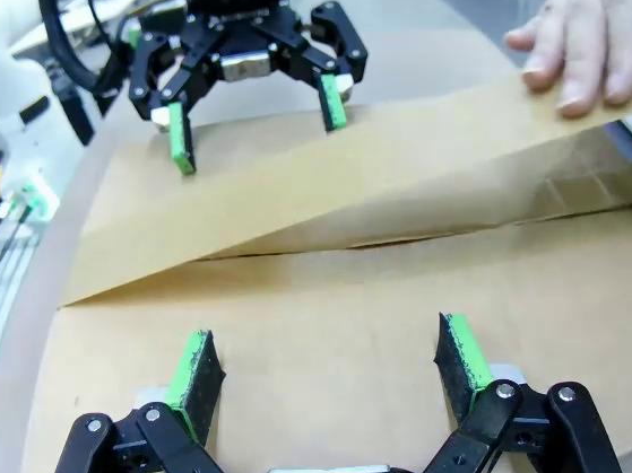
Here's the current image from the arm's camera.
Estimate, in the real 3D scene, the distance from the spot at pixel [581, 427] to the spot at pixel [519, 418].
roughly 1.6 centimeters
Distance of the spot at pixel [581, 427] from the lens?
roughly 7.1 centimeters
Report the depth difference of the spot at pixel [44, 190] with respect to the spot at pixel [132, 463].
roughly 42.7 centimeters
